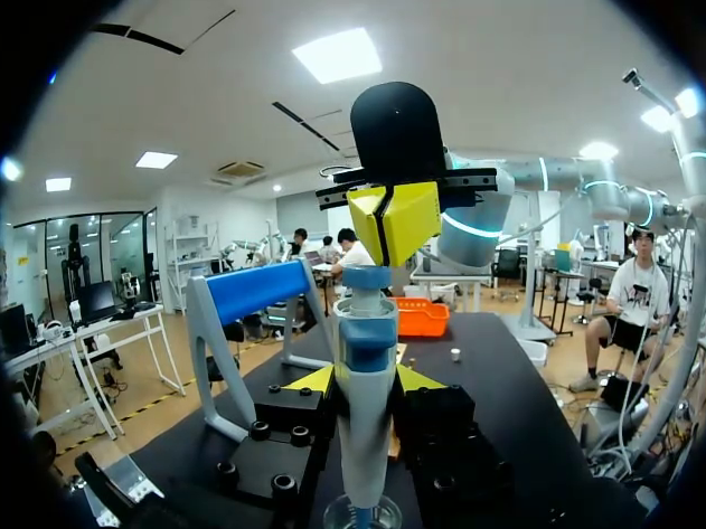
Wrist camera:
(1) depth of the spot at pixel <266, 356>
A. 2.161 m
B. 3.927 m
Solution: A. 2.161 m
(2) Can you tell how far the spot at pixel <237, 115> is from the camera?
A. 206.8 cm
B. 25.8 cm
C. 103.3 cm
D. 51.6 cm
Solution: A. 206.8 cm
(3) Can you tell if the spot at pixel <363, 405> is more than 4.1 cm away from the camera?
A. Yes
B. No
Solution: A. Yes
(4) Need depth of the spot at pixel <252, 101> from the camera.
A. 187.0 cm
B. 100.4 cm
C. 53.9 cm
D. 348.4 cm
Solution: A. 187.0 cm
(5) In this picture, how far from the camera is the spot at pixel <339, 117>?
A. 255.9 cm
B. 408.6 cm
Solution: A. 255.9 cm
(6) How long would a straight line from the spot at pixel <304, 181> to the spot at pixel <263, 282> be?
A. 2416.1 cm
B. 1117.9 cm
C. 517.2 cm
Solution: C. 517.2 cm
